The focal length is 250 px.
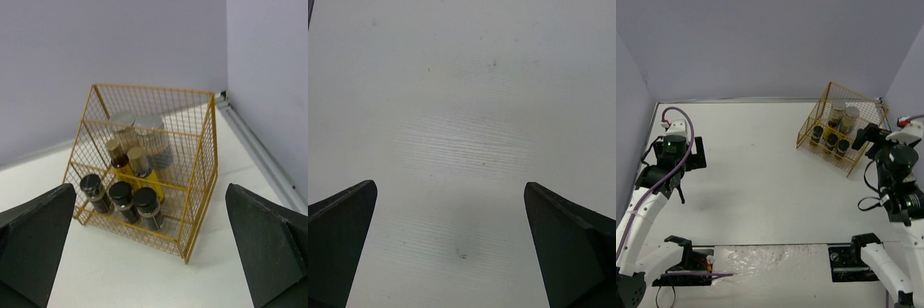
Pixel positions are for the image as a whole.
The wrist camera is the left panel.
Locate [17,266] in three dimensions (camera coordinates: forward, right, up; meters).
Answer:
(0.086, -0.048, -0.039)

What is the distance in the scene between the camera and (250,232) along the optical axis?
112 mm

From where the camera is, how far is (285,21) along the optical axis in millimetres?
438

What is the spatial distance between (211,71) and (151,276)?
569mm

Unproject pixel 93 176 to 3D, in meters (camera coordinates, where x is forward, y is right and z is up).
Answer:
(0.475, -0.115, -0.042)

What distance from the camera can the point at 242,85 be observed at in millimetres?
683

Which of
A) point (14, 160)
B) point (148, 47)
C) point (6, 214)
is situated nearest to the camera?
point (6, 214)

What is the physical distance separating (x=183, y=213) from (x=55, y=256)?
29.0 centimetres

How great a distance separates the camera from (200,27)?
64.2 cm

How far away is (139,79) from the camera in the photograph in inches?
27.93

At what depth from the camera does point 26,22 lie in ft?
1.796

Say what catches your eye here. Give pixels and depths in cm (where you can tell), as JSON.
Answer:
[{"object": "slim bottles", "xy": [138, 164], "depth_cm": 43.2}, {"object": "gold wire rack", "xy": [199, 192]}, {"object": "condiment bottles", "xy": [121, 194], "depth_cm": 43.5}, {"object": "silver-lidded jars", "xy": [149, 125], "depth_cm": 46.9}]

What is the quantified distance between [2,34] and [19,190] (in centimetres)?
39.9

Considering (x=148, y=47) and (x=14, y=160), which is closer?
(x=148, y=47)

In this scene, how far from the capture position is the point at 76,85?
2.231 feet

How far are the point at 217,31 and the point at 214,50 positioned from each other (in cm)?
5.1

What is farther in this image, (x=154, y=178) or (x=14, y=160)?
(x=14, y=160)

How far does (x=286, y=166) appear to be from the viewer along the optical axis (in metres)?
0.591
